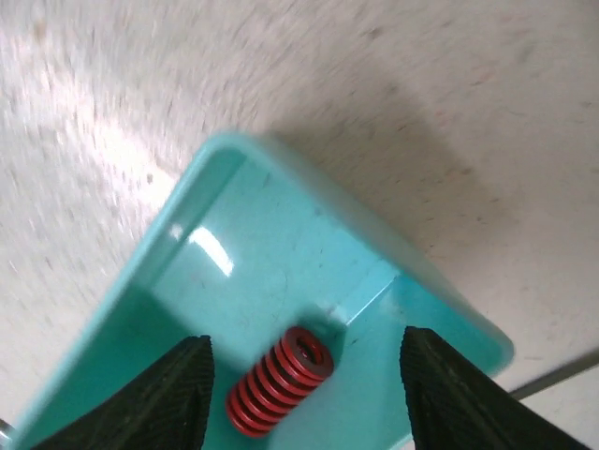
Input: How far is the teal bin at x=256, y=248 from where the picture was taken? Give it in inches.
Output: Roughly 6.6 inches from the viewpoint.
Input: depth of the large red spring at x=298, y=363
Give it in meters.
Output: 0.161 meters, roughly.
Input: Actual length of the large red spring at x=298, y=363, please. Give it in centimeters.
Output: I make the large red spring at x=298, y=363 about 5.7 centimeters.
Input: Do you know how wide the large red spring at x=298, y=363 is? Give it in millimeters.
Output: The large red spring at x=298, y=363: about 26 millimeters.
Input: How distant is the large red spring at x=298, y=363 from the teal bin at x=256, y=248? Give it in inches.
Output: Somewhere around 2.1 inches.
